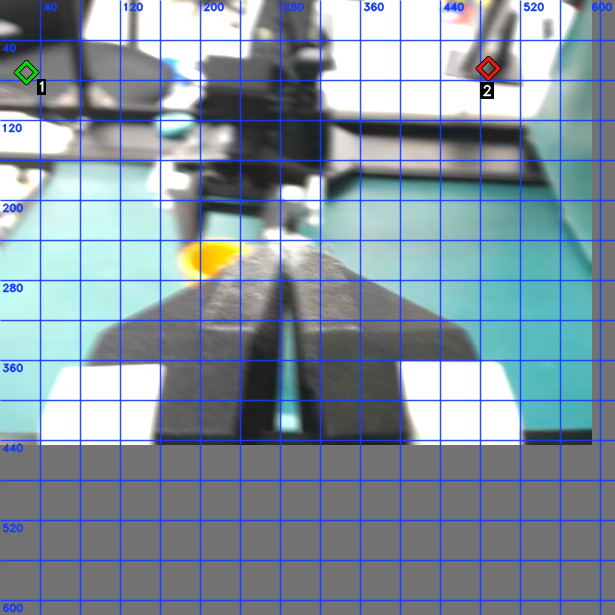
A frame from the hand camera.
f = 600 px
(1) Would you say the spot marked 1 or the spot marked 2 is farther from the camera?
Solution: The spot marked 1 is the farther one.
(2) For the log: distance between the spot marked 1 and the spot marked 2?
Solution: Best guess: 52.0 in.
